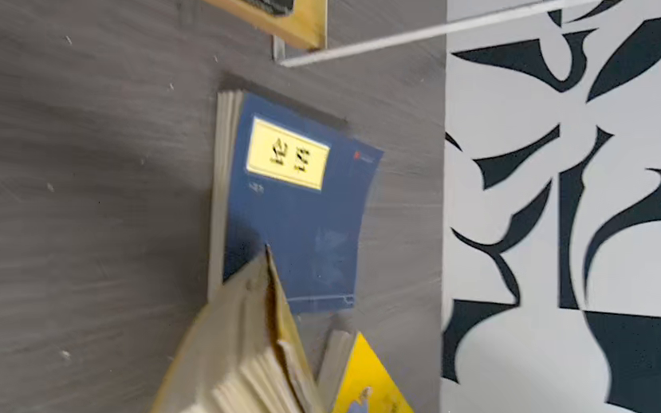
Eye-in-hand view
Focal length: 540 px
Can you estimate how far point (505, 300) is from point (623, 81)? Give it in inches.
11.3 inches

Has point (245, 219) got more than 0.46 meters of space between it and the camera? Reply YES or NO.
NO

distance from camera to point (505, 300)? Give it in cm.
77.1 centimeters

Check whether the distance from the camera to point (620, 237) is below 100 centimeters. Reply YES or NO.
YES

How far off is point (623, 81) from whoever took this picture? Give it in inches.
28.5 inches

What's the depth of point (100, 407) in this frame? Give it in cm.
24.1 centimeters

